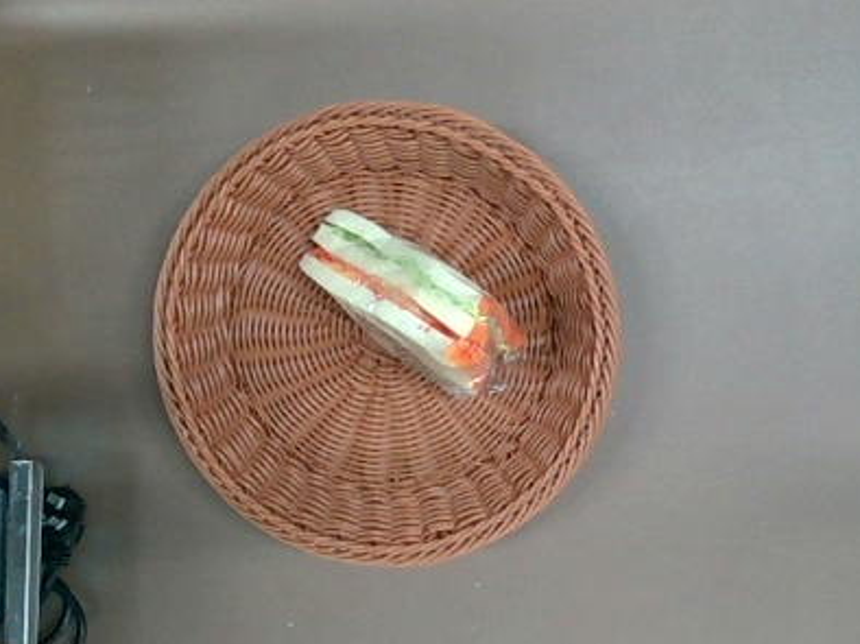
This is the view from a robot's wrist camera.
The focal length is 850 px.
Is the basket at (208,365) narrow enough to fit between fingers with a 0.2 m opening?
no
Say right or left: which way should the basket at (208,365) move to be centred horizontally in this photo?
right
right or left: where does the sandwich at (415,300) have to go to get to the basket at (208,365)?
left
